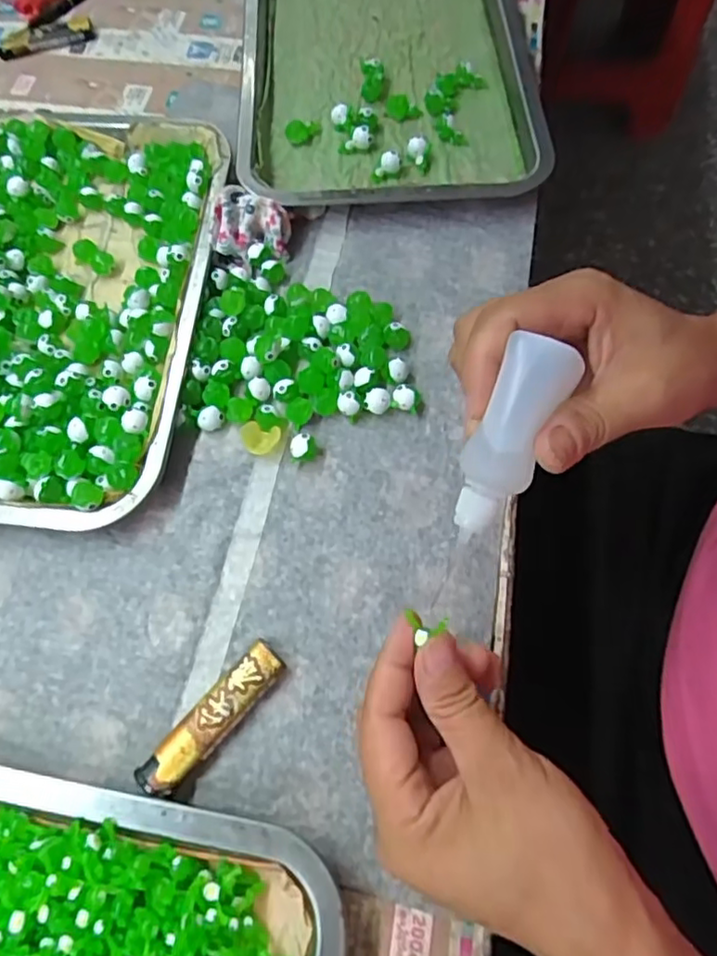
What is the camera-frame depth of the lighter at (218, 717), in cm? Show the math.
Opposite edges: (276, 652), (144, 794)
True span across the view ≈ 9.1 cm
Apparent span = √((276 − 144)² + (794 − 652)²) = 194 px
Focal length ≈ 620 px
Distance from the camera = focal length × true span ÷ apparent span = 620 × 9.1 ÷ 194 = 29.1 cm
